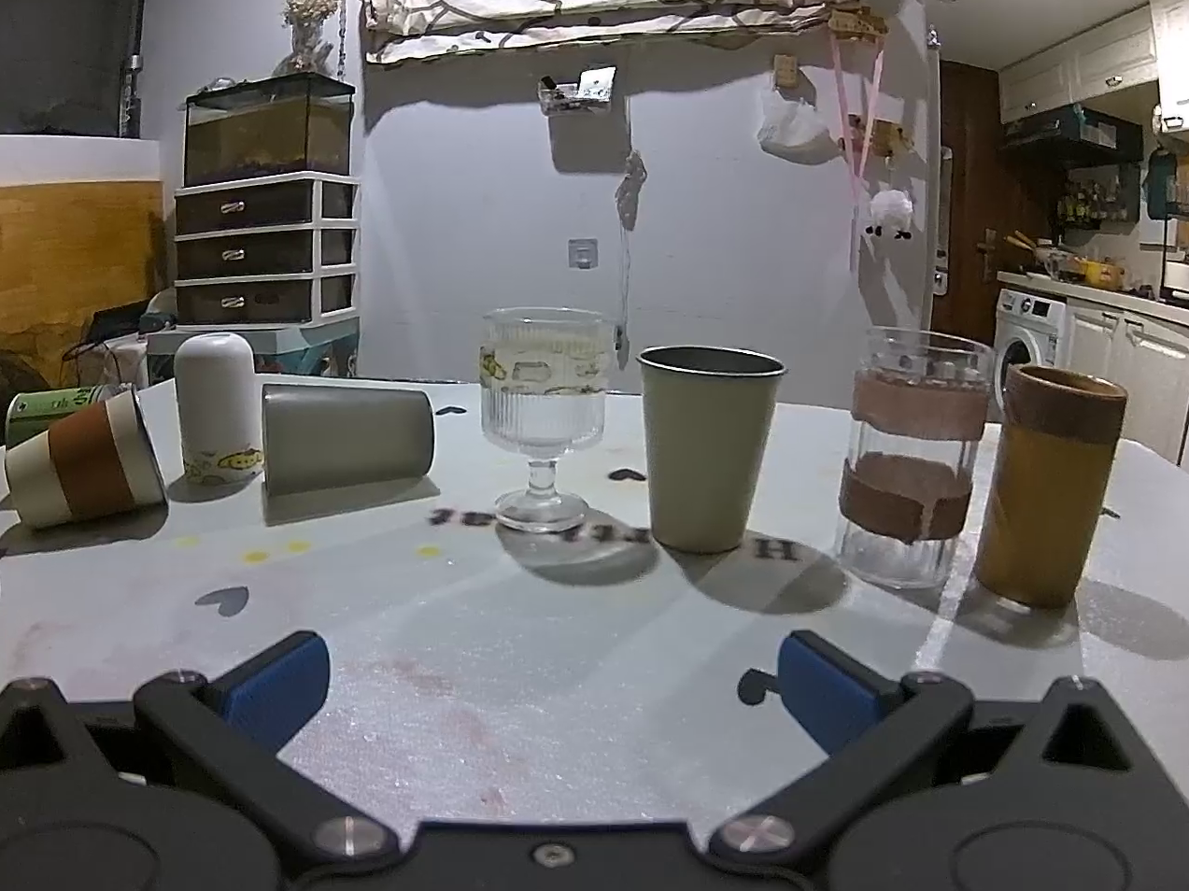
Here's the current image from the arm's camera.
the beige cup at (709, 457) overall length (millimetres)	121
the beige cup at (709, 457) breadth (millimetres)	64
the brown cup at (1050, 485) depth from viewpoint (millimetres)	290
